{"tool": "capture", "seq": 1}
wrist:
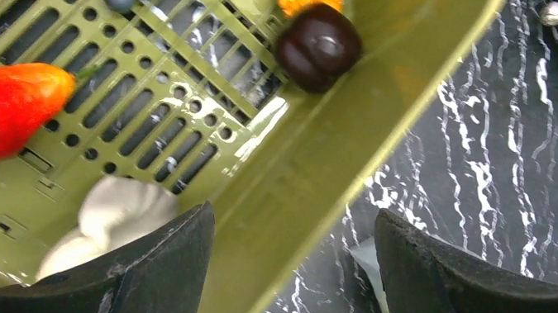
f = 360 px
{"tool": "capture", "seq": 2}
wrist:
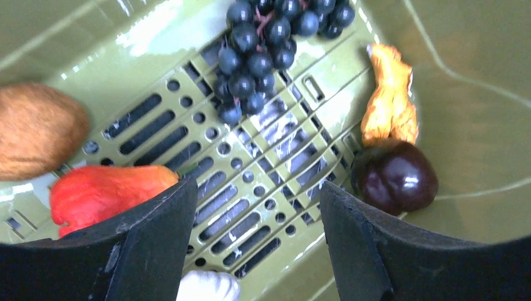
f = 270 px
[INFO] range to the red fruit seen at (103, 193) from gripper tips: 92 mm
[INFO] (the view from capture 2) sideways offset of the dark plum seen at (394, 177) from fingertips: right 102 mm
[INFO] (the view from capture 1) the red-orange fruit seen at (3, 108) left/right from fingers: left 164 mm
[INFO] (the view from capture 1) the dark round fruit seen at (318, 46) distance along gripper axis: 144 mm
